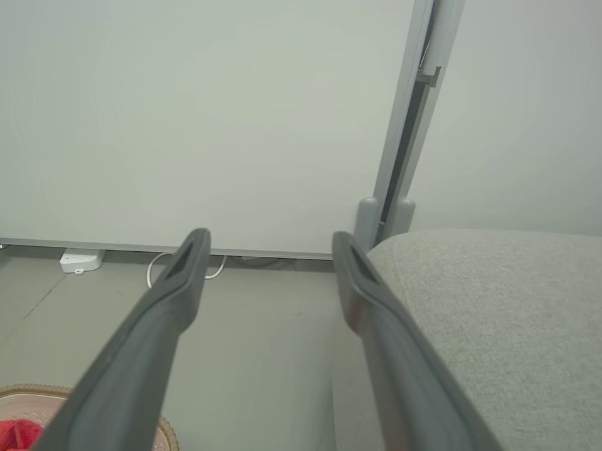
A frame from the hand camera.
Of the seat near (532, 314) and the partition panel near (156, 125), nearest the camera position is the seat.
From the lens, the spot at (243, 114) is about 570 mm away.
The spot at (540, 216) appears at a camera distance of 718 mm.
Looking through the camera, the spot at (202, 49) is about 506 mm away.
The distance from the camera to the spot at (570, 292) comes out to 285 mm.
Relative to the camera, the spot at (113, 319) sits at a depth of 634 mm.
